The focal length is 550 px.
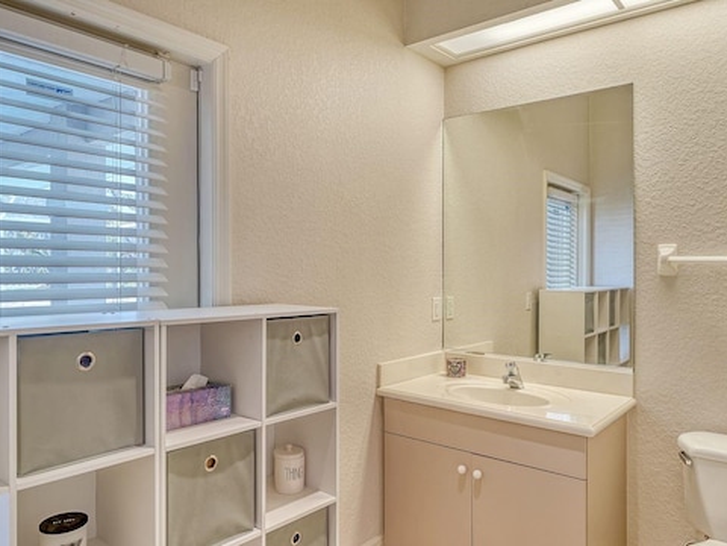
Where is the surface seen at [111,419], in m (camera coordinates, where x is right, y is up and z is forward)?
(-0.59, -0.34, 1.26)

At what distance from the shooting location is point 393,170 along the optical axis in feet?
7.93

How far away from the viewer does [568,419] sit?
1.86m

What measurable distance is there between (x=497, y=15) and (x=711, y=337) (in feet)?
4.87

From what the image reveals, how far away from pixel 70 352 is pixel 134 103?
800mm

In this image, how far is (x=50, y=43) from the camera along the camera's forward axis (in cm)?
140

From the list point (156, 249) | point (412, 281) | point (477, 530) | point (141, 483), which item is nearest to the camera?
point (141, 483)

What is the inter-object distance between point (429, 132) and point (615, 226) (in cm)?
95

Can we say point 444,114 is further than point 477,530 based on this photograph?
Yes

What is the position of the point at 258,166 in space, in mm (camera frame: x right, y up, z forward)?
(-359, 363, 1845)

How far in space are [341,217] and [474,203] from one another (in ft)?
2.64

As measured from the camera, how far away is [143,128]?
63.8 inches

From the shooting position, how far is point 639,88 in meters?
2.21

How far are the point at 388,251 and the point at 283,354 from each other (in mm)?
909

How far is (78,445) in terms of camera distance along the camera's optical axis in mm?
1196

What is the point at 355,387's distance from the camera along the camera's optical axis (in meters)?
2.22

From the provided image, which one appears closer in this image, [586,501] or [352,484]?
[586,501]

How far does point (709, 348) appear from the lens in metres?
2.05

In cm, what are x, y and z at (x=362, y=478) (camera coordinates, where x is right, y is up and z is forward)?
(0, -85, 227)

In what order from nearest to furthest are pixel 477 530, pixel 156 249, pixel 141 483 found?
1. pixel 141 483
2. pixel 156 249
3. pixel 477 530

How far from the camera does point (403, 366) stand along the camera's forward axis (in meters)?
2.45

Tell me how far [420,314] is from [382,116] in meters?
0.92

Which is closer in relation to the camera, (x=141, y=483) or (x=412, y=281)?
(x=141, y=483)
